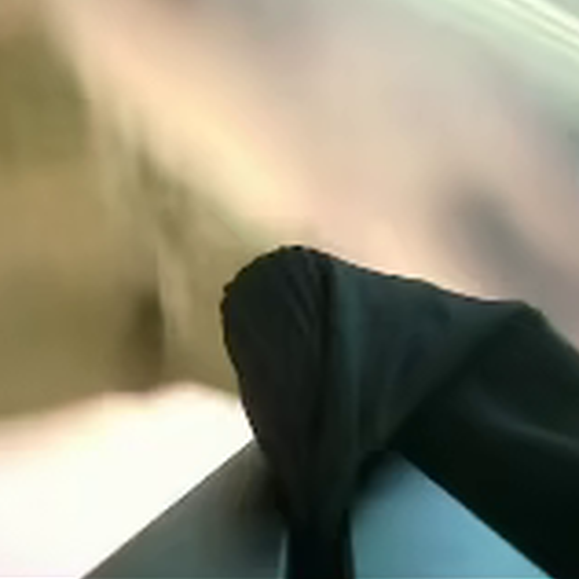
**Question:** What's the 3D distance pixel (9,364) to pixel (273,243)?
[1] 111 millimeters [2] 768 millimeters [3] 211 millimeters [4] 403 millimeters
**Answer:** 3

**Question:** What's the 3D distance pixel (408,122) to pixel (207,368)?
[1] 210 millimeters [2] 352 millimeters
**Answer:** 2

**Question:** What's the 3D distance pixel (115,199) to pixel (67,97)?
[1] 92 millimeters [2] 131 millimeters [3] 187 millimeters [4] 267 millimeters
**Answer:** 1

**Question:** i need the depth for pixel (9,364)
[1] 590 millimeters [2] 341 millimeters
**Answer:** 1

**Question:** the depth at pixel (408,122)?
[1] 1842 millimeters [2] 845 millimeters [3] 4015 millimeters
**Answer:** 2

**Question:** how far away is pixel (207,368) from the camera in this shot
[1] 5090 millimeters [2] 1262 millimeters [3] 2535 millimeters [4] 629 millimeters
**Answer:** 4

